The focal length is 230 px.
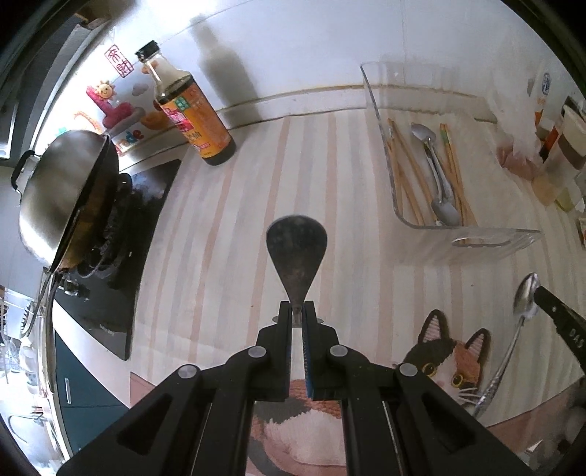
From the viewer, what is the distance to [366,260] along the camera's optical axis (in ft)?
0.760

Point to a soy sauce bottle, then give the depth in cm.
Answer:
(190, 113), 24.4 cm

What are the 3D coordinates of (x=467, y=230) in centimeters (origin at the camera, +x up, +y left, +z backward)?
(1.2, -11.2, -11.5)

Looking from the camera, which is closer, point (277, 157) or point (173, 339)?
point (173, 339)

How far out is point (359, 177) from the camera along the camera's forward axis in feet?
0.891

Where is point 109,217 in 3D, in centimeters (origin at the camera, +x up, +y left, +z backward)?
(5.5, 32.8, -29.2)

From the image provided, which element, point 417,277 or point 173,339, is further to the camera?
point 173,339

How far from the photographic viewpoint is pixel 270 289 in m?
0.247

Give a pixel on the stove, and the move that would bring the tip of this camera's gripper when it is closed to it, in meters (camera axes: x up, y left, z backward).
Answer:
(121, 263), offset (0.006, 0.330, -0.198)

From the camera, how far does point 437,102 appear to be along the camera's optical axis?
0.865 feet

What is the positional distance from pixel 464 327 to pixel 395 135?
0.896 feet

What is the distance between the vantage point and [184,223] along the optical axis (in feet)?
1.051

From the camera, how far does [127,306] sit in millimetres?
293

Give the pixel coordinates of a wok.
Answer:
[62,190]

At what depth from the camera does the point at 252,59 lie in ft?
0.832

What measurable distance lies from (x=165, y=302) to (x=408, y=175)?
0.375m

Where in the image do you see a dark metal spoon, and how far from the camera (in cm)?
(296,249), 11.3 cm

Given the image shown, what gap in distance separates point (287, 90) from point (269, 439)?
498 millimetres

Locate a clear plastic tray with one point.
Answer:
(399, 205)

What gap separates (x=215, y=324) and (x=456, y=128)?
46.5 cm

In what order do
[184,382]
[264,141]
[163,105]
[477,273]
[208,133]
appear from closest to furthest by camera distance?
[184,382] < [477,273] < [163,105] < [208,133] < [264,141]

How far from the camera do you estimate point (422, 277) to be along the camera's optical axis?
0.687ft
